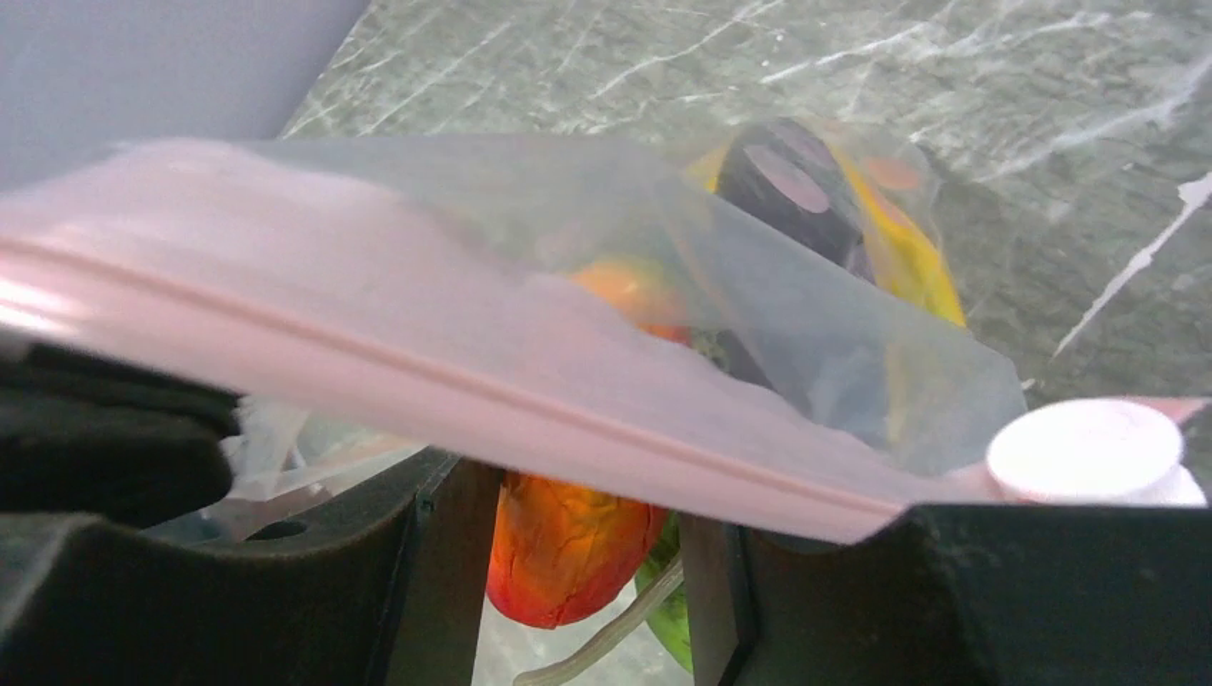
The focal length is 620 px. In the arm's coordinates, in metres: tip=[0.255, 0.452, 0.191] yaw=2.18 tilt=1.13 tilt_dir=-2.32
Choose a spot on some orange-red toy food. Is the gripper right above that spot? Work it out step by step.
Orange-red toy food: pixel (573, 536)
Going straight down, the gripper lands at: (754, 447)
Offset right in the image: about -0.003 m
Offset up in the image: about -0.027 m
Image right, in the arm's axes = (cos(yaw), sin(yaw)) = (cos(2.18), sin(2.18)) = (-0.572, 0.820)
Image up, in the arm's axes = (-sin(yaw), cos(yaw)) = (-0.820, -0.572)
Move = offset right * image right + offset up * image up = -0.003 * (-0.572, 0.820) + (-0.027) * (-0.820, -0.572) = (0.024, 0.013) m
Goal = tip + move = (0.255, 0.452) + (0.024, 0.013) = (0.279, 0.465) m
Distance to move = sqrt(0.024^2 + 0.013^2) = 0.027 m
Lined up (within 0.02 m)? 0.027 >= 0.02, so no
